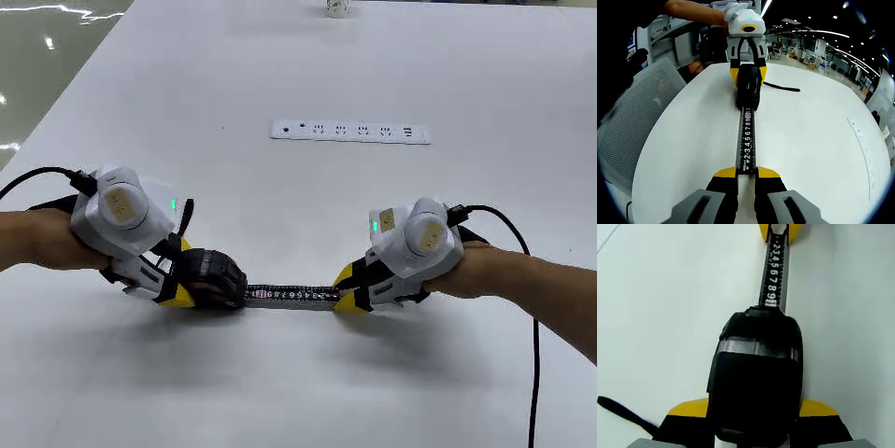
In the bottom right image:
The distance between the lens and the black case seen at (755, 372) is 0.079 metres.
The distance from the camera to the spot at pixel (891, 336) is 0.168 metres.
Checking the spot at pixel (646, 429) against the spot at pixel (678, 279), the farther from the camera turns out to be the spot at pixel (678, 279).
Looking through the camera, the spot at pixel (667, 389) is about 0.167 metres away.
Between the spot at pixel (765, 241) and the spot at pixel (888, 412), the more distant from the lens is the spot at pixel (765, 241).
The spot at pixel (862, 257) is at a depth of 0.207 metres.
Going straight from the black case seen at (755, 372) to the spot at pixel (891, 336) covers 0.187 metres.
